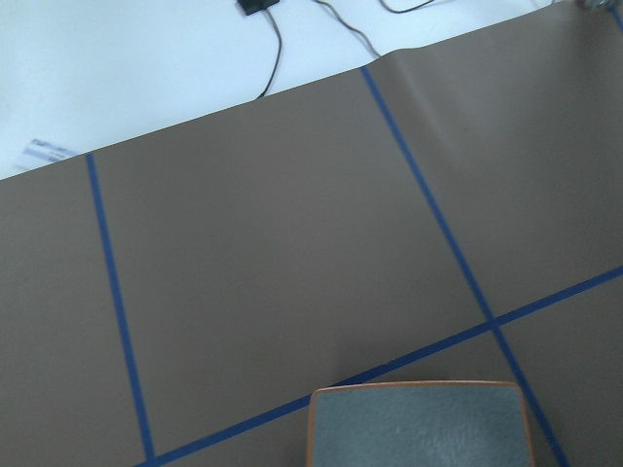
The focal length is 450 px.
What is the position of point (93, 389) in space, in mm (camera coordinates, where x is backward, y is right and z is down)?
(-499, -240, 171)

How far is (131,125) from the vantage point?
75.0cm

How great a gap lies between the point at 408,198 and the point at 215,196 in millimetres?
250

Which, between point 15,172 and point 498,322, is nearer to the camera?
point 498,322

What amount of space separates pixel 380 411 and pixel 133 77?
26.88 inches

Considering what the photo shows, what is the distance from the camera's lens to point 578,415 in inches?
19.25

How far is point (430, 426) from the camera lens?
0.43 metres

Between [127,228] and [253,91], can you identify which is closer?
[127,228]

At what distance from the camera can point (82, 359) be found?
0.51 metres

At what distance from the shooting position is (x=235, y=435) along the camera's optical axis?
1.581 ft

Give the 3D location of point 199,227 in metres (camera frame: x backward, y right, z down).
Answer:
(-0.570, -0.142, -0.011)

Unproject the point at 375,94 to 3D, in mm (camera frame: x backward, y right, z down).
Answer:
(-645, 91, -201)

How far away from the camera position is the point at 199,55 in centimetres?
80.7

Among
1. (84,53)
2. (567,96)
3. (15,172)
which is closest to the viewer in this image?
(567,96)

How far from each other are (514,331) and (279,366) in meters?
0.27

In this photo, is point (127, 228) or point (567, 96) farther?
point (567, 96)

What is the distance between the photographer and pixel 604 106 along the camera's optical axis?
63.7 centimetres

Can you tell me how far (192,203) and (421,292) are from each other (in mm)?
308

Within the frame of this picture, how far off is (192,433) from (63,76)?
2.150ft

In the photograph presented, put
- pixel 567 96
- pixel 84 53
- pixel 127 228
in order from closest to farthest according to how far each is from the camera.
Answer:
pixel 127 228 < pixel 567 96 < pixel 84 53

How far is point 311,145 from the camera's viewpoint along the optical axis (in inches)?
24.16

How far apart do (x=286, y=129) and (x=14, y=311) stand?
1.329ft

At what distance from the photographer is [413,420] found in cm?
43.1
